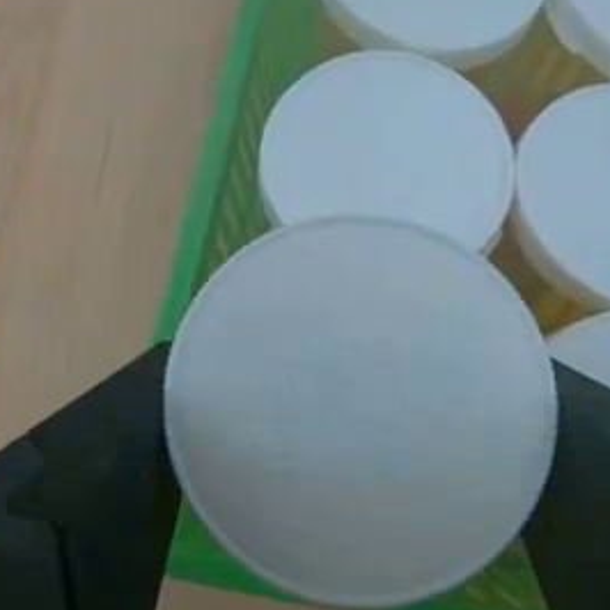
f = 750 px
Before the grasp: does the white cap at (363,411) fit within a 100mm grip aperture? Answer: Yes.
distance from camera to the white cap at (363,411) (millimeters)? Answer: 87mm.
